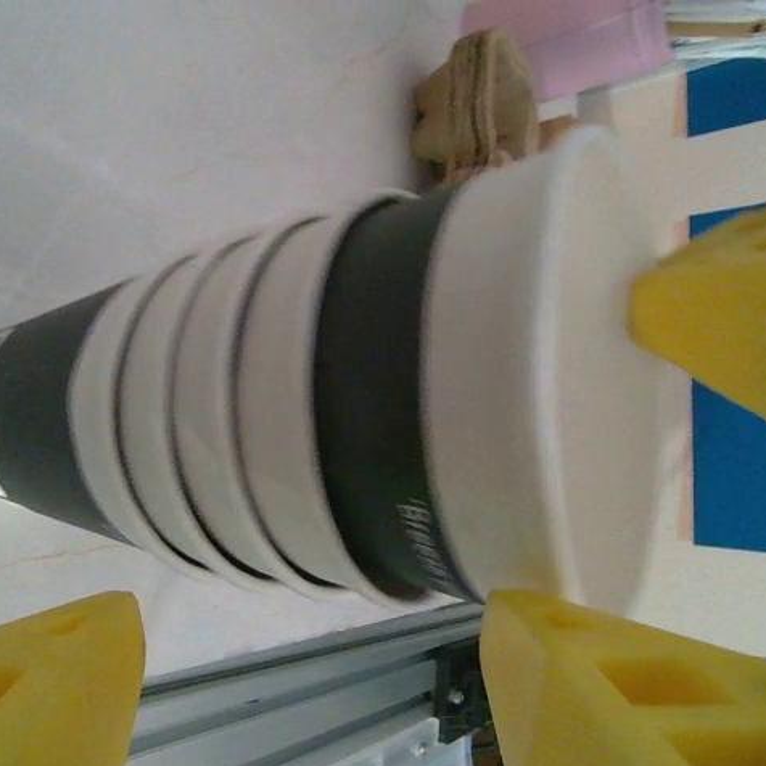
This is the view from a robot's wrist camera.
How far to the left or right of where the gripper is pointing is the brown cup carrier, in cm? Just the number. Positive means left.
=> -11.4
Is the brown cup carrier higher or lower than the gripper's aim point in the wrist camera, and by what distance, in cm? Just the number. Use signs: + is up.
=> 4.7
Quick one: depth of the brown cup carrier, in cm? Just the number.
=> 42.3
